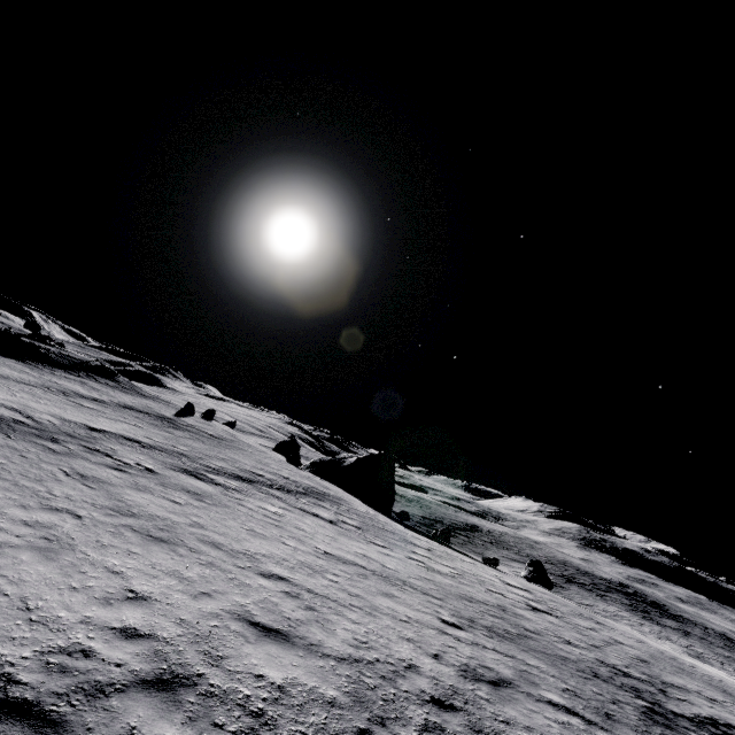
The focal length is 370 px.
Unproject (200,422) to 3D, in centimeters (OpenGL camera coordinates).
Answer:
(-1850, -604, -4069)

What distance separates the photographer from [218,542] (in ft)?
35.7

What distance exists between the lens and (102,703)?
14.8 ft

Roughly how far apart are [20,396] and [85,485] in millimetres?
14444

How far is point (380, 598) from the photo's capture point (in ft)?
37.2

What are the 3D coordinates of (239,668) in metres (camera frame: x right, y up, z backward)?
(-2.09, -4.92, -5.99)

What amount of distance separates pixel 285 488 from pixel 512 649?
1558 centimetres

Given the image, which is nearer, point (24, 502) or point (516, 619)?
point (24, 502)

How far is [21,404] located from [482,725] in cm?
2364

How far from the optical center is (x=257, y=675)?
600 centimetres

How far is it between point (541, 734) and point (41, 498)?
1258 cm

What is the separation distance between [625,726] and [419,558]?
10.0 meters

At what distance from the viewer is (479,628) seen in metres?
12.0

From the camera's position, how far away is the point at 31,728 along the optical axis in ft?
12.8

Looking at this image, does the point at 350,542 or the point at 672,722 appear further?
the point at 350,542

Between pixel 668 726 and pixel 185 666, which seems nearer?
pixel 185 666

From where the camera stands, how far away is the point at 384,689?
6926mm

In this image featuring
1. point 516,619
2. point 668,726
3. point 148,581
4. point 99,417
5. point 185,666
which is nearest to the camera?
point 185,666

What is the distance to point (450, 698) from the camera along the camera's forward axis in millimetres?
7469

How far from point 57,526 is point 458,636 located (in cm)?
1081

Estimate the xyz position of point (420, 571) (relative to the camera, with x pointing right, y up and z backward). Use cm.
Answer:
(235, -899, -1620)

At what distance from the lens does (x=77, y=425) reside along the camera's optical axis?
62.4 feet

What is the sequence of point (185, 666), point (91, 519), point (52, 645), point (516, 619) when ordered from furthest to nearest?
point (516, 619)
point (91, 519)
point (185, 666)
point (52, 645)
